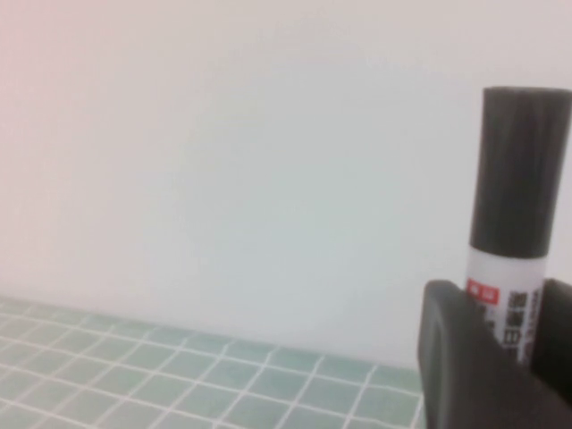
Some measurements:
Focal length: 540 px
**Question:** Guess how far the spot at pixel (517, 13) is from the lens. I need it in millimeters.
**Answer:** ~360 mm.

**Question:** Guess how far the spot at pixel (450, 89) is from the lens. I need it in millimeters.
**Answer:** ~389 mm.

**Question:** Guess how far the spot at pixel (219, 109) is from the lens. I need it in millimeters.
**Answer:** ~462 mm.

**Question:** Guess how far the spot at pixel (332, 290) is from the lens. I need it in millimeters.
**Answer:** ~490 mm.

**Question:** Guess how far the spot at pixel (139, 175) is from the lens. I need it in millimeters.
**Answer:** ~520 mm.

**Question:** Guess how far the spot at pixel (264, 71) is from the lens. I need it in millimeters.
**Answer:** ~436 mm.

